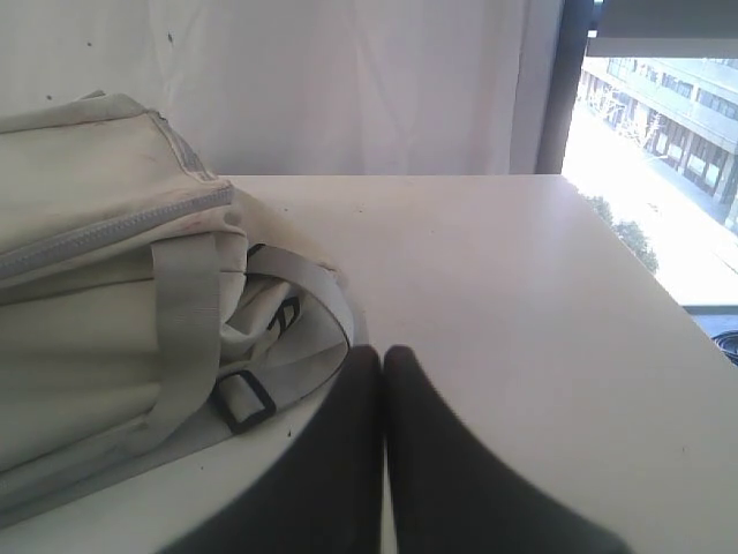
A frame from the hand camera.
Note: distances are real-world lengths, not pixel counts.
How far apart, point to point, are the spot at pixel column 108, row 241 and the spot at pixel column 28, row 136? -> 175 mm.
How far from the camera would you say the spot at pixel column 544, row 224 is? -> 630 mm.
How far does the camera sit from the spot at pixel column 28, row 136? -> 449 mm.
